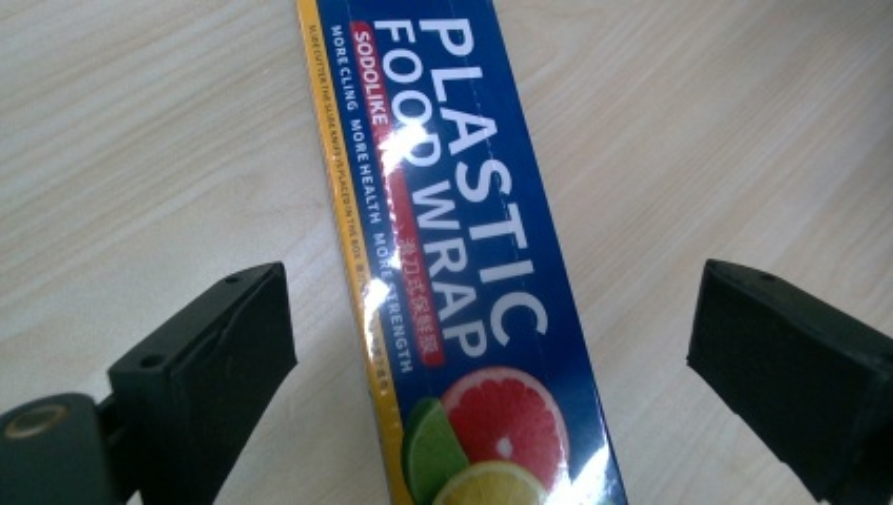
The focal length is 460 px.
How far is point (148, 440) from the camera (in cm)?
6.1
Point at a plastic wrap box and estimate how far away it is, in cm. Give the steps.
Position in the image: (464, 274)
Edge pixels: (348, 274), (555, 234)
Apparent span = sqrt((555 - 348)^2 + (274 - 234)^2) = 211 px
Real span: about 5.1 cm
Depth = focal length * real span / apparent span = 460 * 5.1 / 211 = 11.1 cm
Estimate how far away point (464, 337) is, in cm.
10.3
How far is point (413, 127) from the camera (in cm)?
11.1
